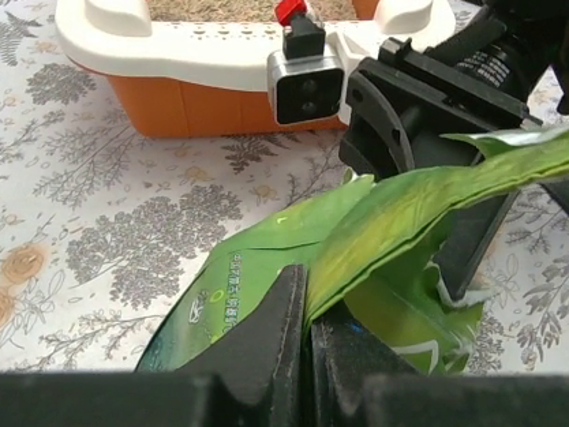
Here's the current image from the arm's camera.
So is the surface at (x=11, y=303) further from the camera than 60 cm, would you say? (yes/no)
Answer: No.
If I'm looking through this camera, how far away is the surface at (x=482, y=333)?
Answer: 36.0 cm.
Can you tell how far the surface at (x=546, y=49) is from the camera?
Answer: 30.5 cm.
distance from the surface at (x=482, y=333) to the surface at (x=412, y=232)?
Answer: 28.3 cm.
which is deeper the surface at (x=412, y=232) or the surface at (x=67, y=317)
Answer: The surface at (x=67, y=317).
Judging from the image, how far is the surface at (x=67, y=317) from the surface at (x=11, y=303)?
Answer: 4.0 cm.
How far does the camera sit from the surface at (x=568, y=161)?
Answer: 9.0 cm.
